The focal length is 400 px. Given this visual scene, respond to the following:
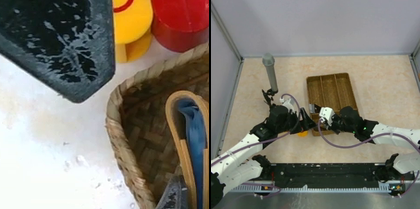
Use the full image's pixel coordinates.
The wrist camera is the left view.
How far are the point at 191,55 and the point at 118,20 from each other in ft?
0.18

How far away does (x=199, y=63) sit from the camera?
0.695 ft

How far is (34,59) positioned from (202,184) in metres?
0.07

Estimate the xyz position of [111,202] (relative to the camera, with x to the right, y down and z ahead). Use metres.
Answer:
(0.004, 0.056, 0.234)

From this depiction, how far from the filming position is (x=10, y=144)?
248mm

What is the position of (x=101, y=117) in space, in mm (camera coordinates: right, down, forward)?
(-1, 8, 247)

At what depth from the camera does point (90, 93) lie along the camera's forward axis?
0.10 metres

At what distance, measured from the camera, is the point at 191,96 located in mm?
134

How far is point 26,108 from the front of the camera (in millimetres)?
252

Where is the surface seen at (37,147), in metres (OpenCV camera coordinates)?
(-0.036, 0.025, 0.246)

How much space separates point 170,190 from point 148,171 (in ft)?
0.37

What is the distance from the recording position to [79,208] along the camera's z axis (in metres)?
0.23

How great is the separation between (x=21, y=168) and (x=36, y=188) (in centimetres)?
1.4

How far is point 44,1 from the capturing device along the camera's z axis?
0.269 ft

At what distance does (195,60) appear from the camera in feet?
0.64

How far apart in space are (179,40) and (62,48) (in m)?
0.16

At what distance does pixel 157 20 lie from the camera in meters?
0.23
